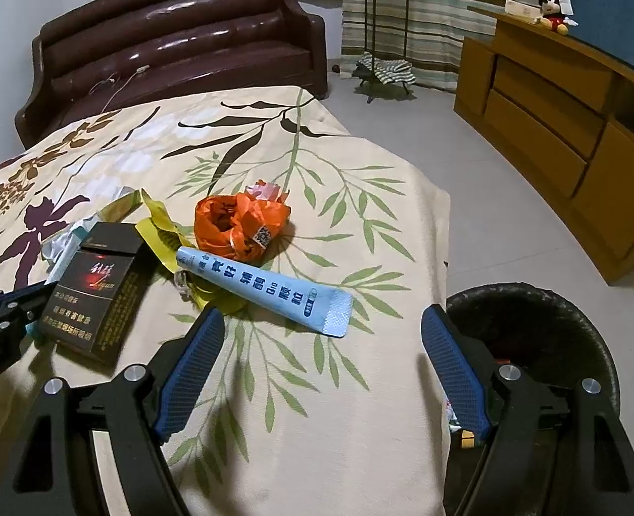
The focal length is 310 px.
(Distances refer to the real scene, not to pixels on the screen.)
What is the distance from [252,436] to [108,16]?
93.32 inches

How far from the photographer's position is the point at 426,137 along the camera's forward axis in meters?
1.42

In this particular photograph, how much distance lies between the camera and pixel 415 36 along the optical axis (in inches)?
61.55

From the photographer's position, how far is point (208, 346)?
101mm

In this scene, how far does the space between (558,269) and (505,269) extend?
231mm

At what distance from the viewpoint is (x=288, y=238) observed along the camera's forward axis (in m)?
0.19

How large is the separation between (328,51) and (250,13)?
0.69 m

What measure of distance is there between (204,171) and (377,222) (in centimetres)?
14.8

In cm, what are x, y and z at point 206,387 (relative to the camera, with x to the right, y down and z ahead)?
(-5.1, 6.2, 13.1)

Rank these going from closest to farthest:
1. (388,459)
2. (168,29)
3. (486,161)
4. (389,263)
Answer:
(388,459) < (389,263) < (486,161) < (168,29)

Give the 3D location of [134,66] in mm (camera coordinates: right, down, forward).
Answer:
(-1160, -1156, 1424)

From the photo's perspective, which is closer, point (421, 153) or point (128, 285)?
point (128, 285)

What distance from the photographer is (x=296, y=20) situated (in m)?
1.48

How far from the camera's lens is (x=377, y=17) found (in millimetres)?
1537

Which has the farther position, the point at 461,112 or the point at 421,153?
the point at 461,112

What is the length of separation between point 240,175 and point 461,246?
895 mm

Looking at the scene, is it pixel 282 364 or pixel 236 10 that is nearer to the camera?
pixel 282 364

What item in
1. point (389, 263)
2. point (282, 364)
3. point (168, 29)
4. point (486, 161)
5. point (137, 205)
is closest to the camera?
point (282, 364)

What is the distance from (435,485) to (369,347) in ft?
0.24

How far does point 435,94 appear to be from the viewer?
1807 millimetres

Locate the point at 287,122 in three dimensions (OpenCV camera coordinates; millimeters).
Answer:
(-34, -151, 326)

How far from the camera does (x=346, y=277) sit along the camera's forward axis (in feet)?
0.54

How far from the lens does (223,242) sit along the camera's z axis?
0.16 m
